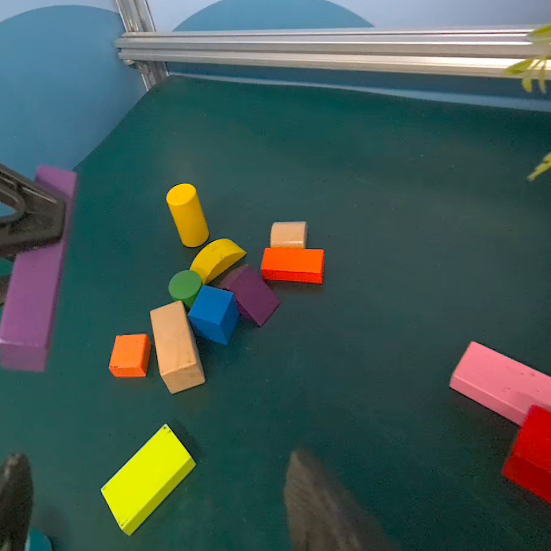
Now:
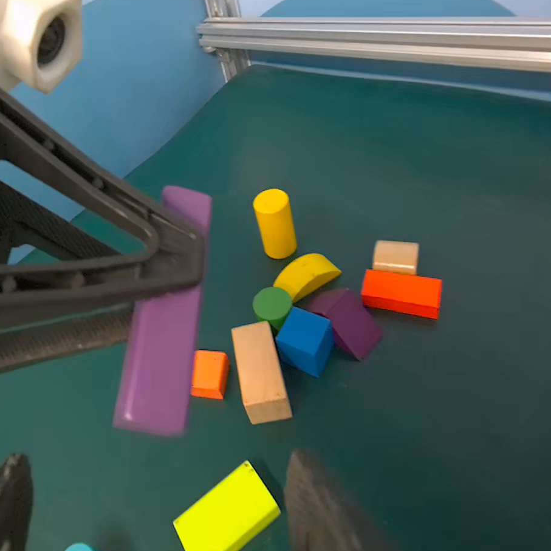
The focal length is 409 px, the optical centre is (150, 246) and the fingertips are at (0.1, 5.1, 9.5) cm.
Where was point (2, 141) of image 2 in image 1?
out of view
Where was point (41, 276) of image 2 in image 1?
out of view
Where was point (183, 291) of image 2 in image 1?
[48, 246]
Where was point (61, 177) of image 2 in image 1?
out of view
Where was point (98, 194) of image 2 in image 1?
out of view
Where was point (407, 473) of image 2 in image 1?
[298, 413]
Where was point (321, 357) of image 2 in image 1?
[227, 327]
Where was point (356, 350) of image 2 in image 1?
[257, 318]
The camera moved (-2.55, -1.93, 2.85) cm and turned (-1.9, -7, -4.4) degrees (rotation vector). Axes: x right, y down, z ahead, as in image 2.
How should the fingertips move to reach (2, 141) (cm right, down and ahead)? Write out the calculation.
Match in image 1: out of view, so can't triangulate
Depth by eye ≈ 10.8 cm
Right of the camera ≈ -3.9 cm
Down from the camera ≈ -2.6 cm
Offset = (right, down, depth) - fingertips = (-3.9, -2.6, 10.8) - (0.1, 5.1, 9.5) = (-4.0, -7.7, 1.3) cm
Between the fingers? no
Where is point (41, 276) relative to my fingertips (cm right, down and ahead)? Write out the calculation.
Match in image 1: out of view, so can't triangulate
Depth by eye ≈ 10.2 cm
Right of the camera = (x - centre x) · depth / focal length = (41 - 150) · 10.2 / 409 = -2.7 cm
Down from the camera = (y - centre y) · depth / focal length = (276 - 246) · 10.2 / 409 = 0.7 cm
Offset = (right, down, depth) - fingertips = (-2.7, 0.7, 10.2) - (0.1, 5.1, 9.5) = (-2.8, -4.4, 0.7) cm
Between the fingers? no
